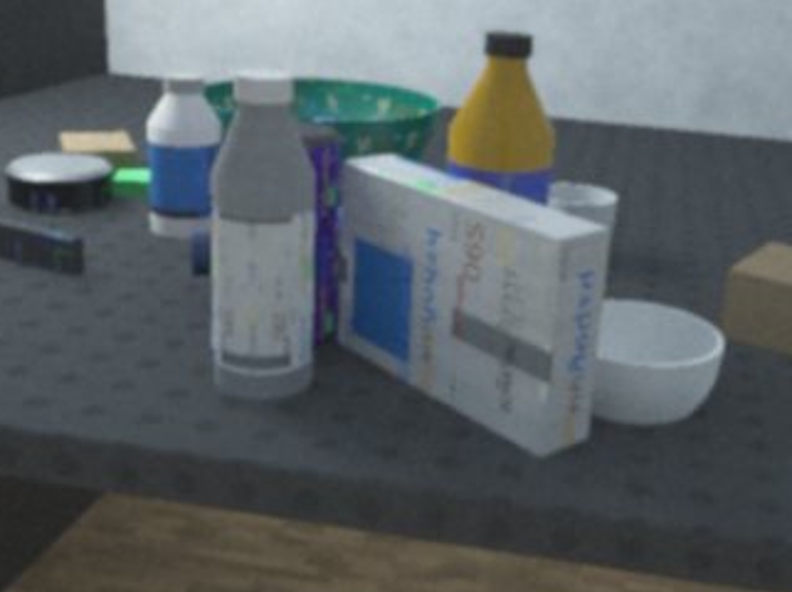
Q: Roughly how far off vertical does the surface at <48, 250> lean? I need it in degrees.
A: 1 deg.
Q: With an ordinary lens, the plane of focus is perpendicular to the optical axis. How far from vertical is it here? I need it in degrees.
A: 20 deg.
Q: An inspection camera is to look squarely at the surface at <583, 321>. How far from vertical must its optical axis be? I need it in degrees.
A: 90 deg.
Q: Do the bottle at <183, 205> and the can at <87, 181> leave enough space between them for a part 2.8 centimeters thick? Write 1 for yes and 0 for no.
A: 1
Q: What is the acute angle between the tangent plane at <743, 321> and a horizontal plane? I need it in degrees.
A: 90 deg.
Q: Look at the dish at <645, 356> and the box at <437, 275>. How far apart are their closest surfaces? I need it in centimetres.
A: 1.4 centimeters.
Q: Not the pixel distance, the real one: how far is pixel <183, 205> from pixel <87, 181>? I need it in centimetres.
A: 10.6 centimeters.
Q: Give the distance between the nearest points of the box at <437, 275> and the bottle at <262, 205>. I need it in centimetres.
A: 3.8 centimeters.
